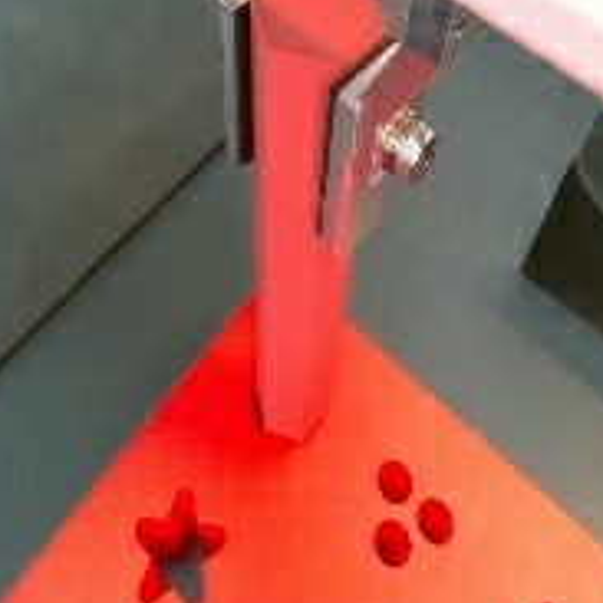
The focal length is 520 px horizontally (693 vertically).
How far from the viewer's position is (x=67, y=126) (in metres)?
0.313

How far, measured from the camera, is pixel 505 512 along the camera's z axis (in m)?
0.226

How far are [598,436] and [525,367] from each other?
0.150 ft

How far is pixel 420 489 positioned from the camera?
0.228m

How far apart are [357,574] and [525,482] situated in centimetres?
8.1

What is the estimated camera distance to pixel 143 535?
0.219 m

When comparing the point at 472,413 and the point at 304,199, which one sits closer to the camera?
the point at 304,199

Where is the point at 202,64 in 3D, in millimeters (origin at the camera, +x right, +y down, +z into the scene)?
(-72, -130, 368)

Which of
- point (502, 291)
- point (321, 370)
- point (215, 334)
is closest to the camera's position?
point (321, 370)

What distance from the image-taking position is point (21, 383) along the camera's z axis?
0.966 ft

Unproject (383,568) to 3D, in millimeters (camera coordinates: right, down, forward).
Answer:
(33, 81, 213)

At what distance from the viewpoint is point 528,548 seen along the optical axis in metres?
0.220

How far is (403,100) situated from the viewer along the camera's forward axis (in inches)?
4.99

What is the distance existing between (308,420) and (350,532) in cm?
3.9

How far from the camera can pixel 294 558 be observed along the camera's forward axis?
0.213 metres

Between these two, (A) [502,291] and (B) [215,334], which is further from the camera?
(A) [502,291]

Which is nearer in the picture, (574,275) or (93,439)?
(93,439)

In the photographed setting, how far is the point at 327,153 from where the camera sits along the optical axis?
0.144 meters

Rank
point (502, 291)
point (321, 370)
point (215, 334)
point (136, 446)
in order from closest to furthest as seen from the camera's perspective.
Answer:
point (321, 370), point (136, 446), point (215, 334), point (502, 291)

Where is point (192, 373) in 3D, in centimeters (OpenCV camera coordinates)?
(-5.3, 2.6, 24.8)

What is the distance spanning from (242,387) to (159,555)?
69 mm

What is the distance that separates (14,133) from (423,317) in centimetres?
26.3

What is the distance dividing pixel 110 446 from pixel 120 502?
69 millimetres
